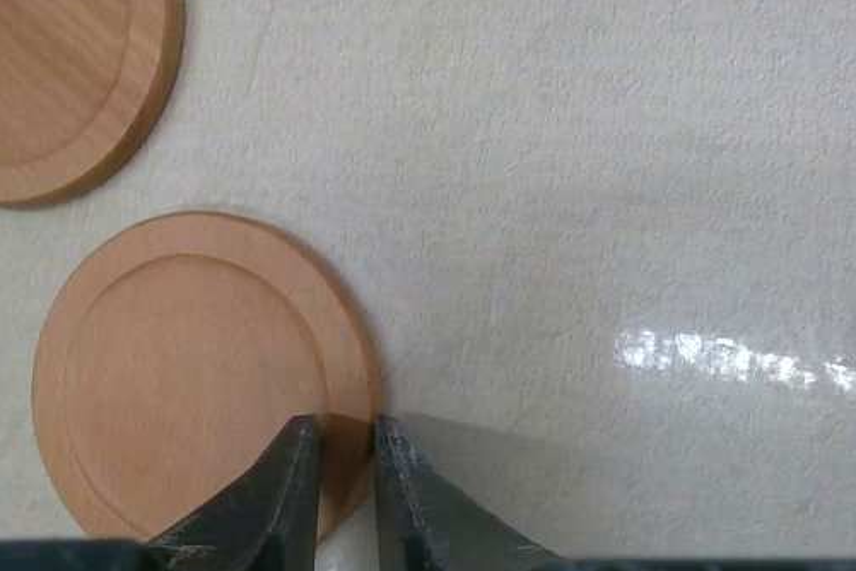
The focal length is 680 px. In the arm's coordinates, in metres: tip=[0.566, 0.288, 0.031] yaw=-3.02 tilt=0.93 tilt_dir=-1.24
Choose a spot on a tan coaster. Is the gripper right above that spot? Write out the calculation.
Tan coaster: at (29, 41)
Going straight down, the gripper lands at: (347, 431)
Gap right in the picture ≈ -0.083 m
Gap up in the picture ≈ 0.097 m
Picture right, in the arm's axes = (cos(yaw), sin(yaw)) = (cos(-3.02), sin(-3.02)) = (-0.993, -0.121)
Picture up, in the arm's axes = (-sin(yaw), cos(yaw)) = (0.121, -0.993)
Move = gap right × picture right + gap up × picture up = -0.083 × (-0.993, -0.121) + 0.097 × (0.121, -0.993) = (0.094, -0.086) m
Target = tip + move = (0.566, 0.288) + (0.094, -0.086) = (0.660, 0.202) m
Distance to move = √(0.094² + (-0.086)²) = 0.127 m
Lined up (within 0.02 m)? 0.127 ≥ 0.02, so no
